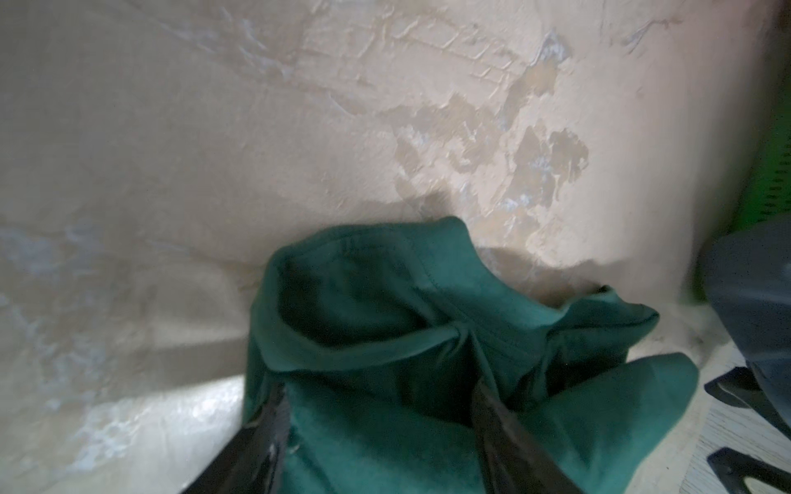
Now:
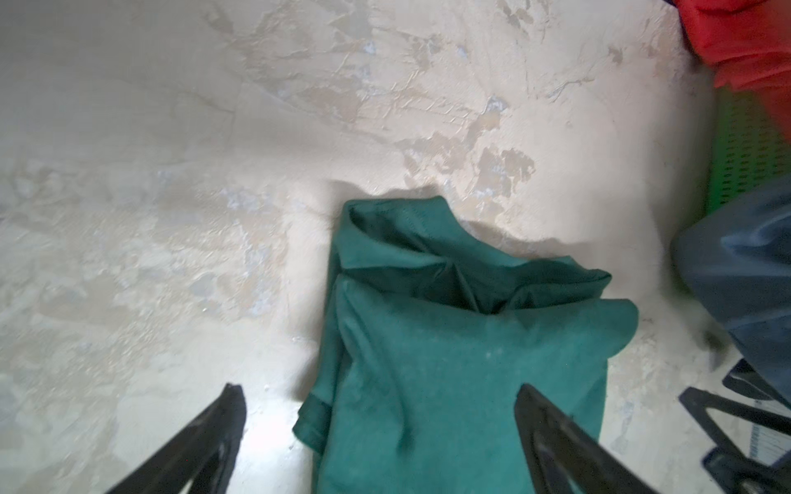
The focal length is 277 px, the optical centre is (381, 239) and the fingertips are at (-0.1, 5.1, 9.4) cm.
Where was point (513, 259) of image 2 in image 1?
[551, 310]
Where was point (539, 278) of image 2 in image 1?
[571, 322]
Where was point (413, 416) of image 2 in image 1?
out of view
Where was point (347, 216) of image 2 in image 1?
[276, 282]
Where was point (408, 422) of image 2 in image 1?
out of view
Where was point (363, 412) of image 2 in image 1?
out of view
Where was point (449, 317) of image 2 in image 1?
[464, 461]
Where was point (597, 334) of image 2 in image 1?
[660, 423]
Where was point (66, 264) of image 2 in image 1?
out of view
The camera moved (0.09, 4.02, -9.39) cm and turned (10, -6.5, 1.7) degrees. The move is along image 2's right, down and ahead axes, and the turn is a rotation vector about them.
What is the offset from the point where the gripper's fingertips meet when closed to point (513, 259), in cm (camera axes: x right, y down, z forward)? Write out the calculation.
Match in image 1: (551, 310)
Lens distortion: small
With the camera's turn undone = (551, 310) rotated by (-10, 6.5, -1.7) degrees = (614, 367)
Shift in y = 367 - 259 = 108 px
Pixels from centre = 367 - 239 = 128 px
Depth = (focal length * move down - pixels from centre * move ahead) / shift = (277 * 4.02 - 128 * (-9.39)) / 108 = (1113.54 - (-1201.92)) / 108 = 2315.46 / 108 = 21.4 cm
Right of the camera = (x - centre x) * depth / focal length = (513 - 381) * 21.4 / 277 = 10.2 cm
Down from the camera = (y - centre y) * depth / focal length = (259 - 239) * 21.4 / 277 = 1.5 cm
From the fingertips = (right, down, depth) - fingertips = (10.2, 1.5, 21.4) - (-0.1, 5.1, 9.4) = (10.3, -3.6, 12.0) cm
Would the fingertips close on that exact spot? no
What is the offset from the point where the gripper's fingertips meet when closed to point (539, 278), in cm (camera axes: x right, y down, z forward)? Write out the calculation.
Match in image 1: (571, 322)
Lens distortion: small
With the camera's turn undone = (571, 322) rotated by (-10, 6.5, -1.7) degrees = (642, 382)
Shift in y = 382 - 278 = 104 px
Pixels from centre = 382 - 239 = 143 px
Depth = (focal length * move down - pixels from centre * move ahead) / shift = (277 * 4.02 - 143 * (-9.39)) / 104 = (1113.54 - (-1342.77)) / 104 = 2456.31 / 104 = 23.6 cm
Right of the camera = (x - centre x) * depth / focal length = (539 - 381) * 23.6 / 277 = 13.5 cm
Down from the camera = (y - centre y) * depth / focal length = (278 - 239) * 23.6 / 277 = 3.3 cm
From the fingertips = (right, down, depth) - fingertips = (13.5, 3.3, 23.6) - (-0.1, 5.1, 9.4) = (13.6, -1.8, 14.2) cm
Would the fingertips close on that exact spot? no
